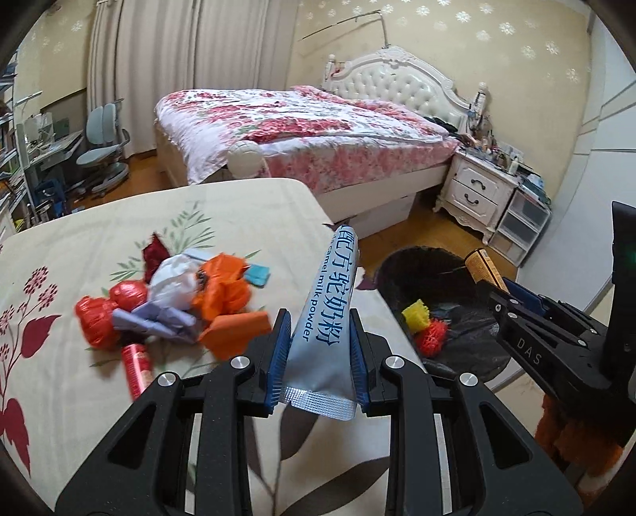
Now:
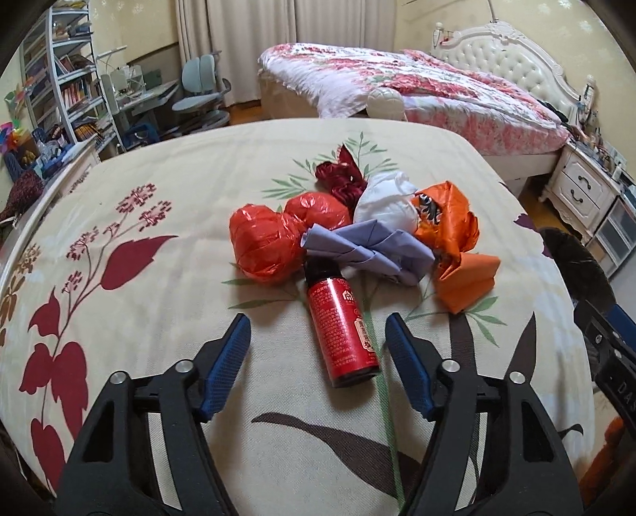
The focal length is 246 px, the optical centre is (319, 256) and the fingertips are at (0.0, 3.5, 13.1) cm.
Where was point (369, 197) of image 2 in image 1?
[154, 281]
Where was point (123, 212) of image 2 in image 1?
[28, 293]
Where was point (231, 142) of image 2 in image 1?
[100, 222]
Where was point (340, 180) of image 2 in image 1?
[153, 263]
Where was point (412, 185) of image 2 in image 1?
[185, 266]
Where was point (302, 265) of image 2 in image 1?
[119, 336]
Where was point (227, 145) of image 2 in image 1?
[97, 226]
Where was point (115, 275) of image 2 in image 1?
[28, 346]
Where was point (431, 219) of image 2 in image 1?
[202, 290]
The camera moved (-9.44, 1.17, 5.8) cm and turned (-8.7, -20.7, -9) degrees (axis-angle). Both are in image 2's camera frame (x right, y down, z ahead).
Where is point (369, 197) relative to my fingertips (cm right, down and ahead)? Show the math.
In image 1: (154, 281)
Lens distortion: too large to triangulate
Estimated depth ≈ 14.0 cm
Right of the camera ≈ 3.0 cm
Down from the camera ≈ -3.5 cm
From the fingertips = (right, down, depth) − fingertips = (3.0, -3.5, 14.0) − (0.0, 3.5, 13.1) = (3.0, -7.0, 0.9) cm
Is that point where the fingertips would close? no
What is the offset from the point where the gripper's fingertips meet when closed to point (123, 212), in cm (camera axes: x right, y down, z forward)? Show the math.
In image 1: (28, 293)
Lens distortion: too large to triangulate
Estimated depth ≈ 20.6 cm
Right of the camera ≈ -21.8 cm
Down from the camera ≈ -4.9 cm
From the fingertips = (right, down, depth) − fingertips = (-21.8, -4.9, 20.6) − (0.0, 3.5, 13.1) = (-21.8, -8.4, 7.5) cm
Is that point where the fingertips would close? no
